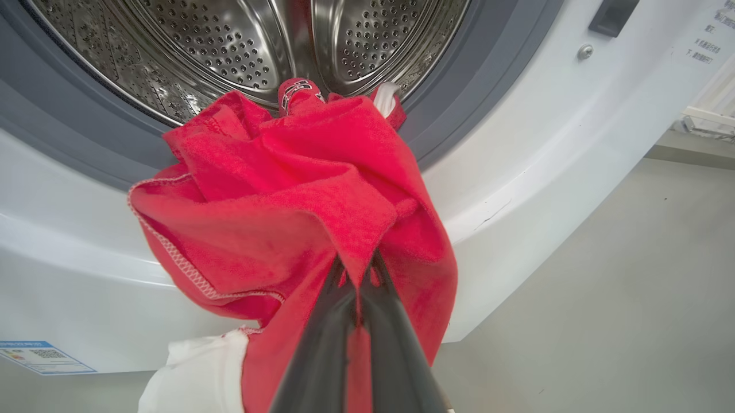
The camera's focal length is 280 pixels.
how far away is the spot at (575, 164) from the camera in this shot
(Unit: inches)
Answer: 8.3 inches
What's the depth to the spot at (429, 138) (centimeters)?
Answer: 19.2 centimeters
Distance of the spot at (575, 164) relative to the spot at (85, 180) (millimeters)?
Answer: 343 millimeters
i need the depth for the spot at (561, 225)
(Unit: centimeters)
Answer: 26.7 centimeters
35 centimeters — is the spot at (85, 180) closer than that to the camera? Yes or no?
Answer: Yes
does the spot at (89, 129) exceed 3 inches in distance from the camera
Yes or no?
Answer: Yes
